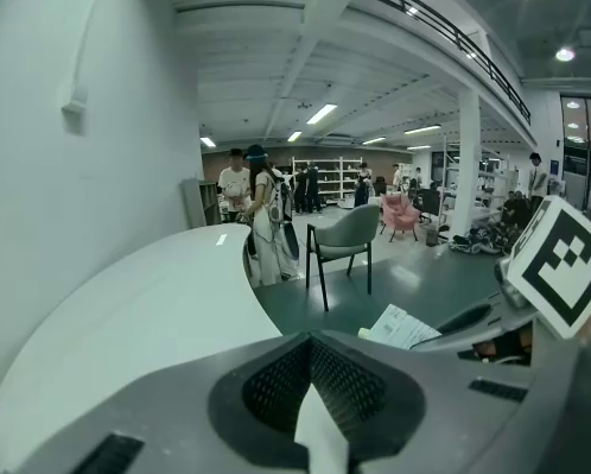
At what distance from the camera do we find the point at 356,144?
492.9 cm

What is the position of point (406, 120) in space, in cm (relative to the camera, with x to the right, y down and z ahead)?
(297.9, -324.0, 392.8)

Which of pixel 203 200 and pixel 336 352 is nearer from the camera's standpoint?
pixel 336 352

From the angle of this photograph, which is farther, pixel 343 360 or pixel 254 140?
pixel 254 140

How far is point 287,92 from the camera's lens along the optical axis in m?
2.51

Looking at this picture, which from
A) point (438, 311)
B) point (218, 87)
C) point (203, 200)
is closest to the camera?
point (438, 311)

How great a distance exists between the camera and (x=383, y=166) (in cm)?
496.8

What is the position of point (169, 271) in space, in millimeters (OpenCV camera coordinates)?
(-345, 90, 432)

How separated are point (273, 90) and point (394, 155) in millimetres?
4081

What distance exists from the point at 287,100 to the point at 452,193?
12.773ft

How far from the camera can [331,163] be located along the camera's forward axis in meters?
4.93

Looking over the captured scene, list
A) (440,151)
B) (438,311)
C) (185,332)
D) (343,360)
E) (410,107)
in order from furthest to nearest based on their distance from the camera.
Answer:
(440,151), (410,107), (438,311), (185,332), (343,360)

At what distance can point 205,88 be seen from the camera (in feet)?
7.30

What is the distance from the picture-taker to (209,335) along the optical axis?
0.23m

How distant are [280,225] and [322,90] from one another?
277.9cm

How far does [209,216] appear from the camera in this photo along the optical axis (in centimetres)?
170.0

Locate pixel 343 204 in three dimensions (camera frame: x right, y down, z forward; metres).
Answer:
(1.386, -0.940, 5.047)

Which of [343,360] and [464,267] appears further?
[464,267]

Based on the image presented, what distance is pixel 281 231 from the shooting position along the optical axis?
188.4cm

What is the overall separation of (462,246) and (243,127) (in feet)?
17.65

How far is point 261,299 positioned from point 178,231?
2.813 feet

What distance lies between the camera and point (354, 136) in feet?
16.34

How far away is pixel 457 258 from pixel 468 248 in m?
0.24
